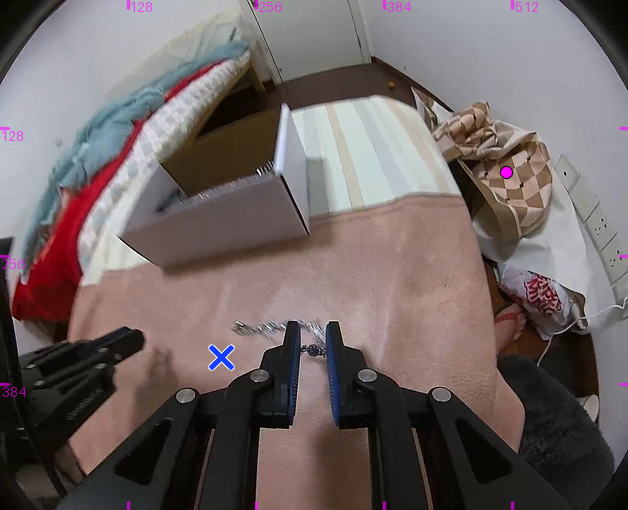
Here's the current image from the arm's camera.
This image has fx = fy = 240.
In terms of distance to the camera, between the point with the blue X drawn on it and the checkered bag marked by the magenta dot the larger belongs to the checkered bag marked by the magenta dot.
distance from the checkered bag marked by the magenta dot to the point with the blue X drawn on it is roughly 69.9 centimetres
